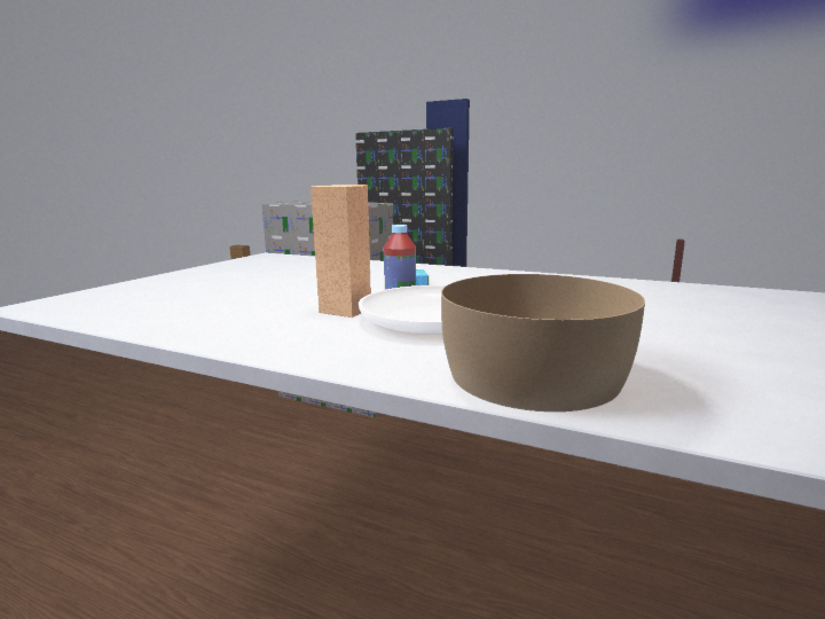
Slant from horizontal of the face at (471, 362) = 82 degrees
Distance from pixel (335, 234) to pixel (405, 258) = 18.5 cm
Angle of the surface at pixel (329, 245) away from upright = 0 degrees
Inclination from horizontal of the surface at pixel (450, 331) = 86 degrees
